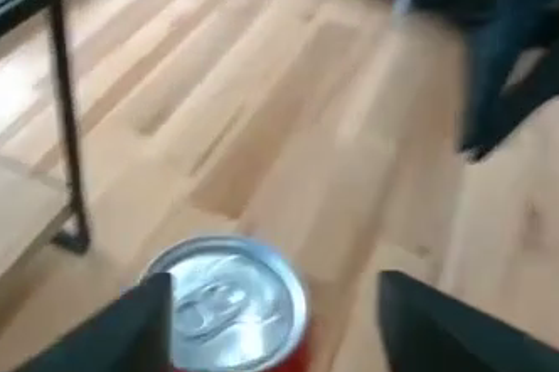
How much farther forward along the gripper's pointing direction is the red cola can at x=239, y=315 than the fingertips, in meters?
0.050 meters
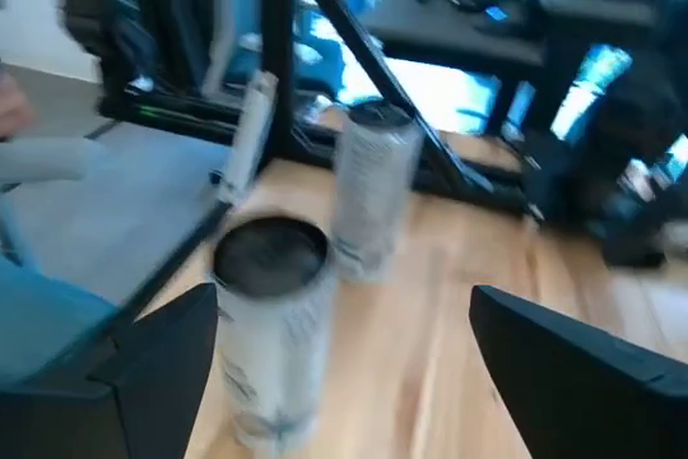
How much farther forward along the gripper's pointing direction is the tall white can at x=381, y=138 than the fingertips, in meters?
0.187 meters
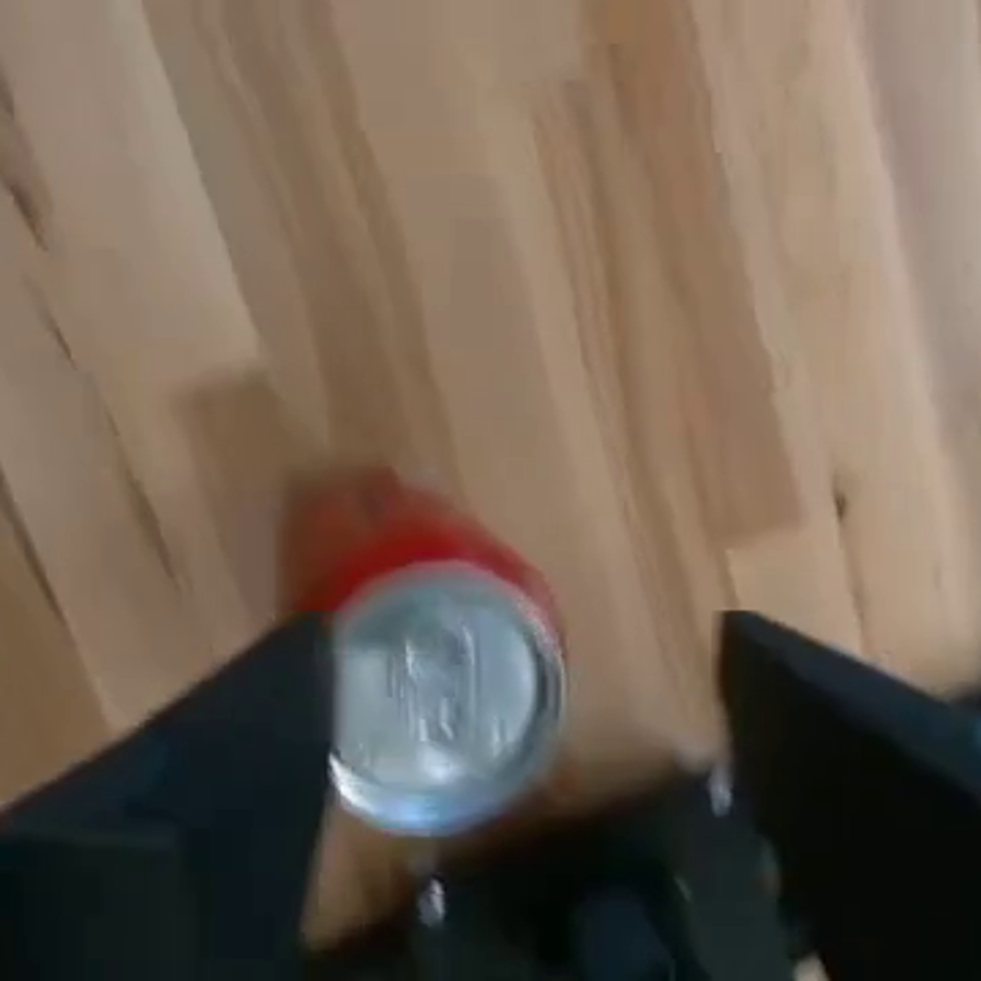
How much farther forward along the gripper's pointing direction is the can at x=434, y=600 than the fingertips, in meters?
0.059 meters
